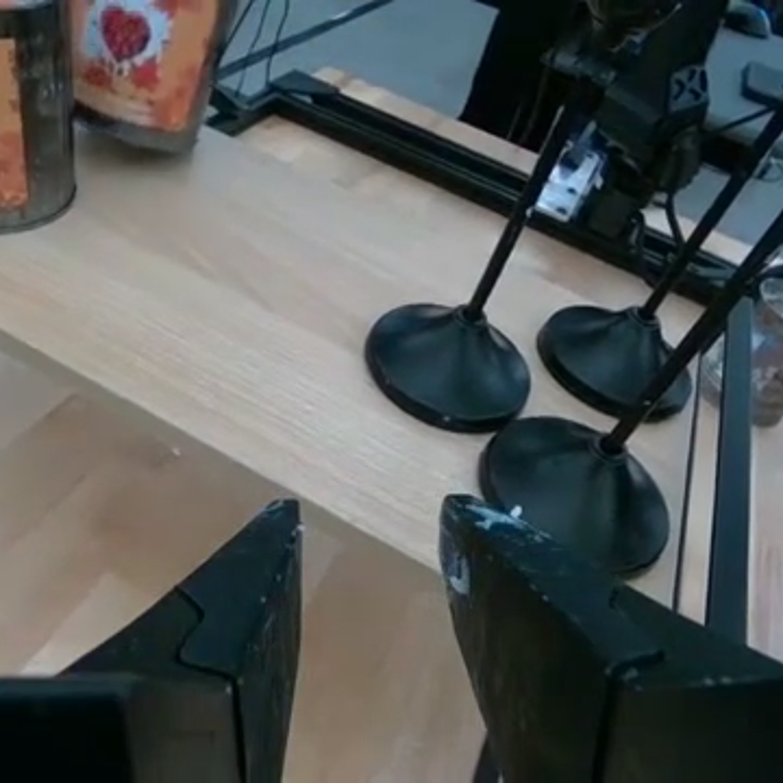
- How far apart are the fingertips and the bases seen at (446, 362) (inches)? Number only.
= 7
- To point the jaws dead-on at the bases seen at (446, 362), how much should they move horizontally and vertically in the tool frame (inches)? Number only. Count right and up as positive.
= [2, -1]
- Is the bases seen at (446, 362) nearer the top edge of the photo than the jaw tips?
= yes
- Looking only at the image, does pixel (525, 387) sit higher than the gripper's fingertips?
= yes
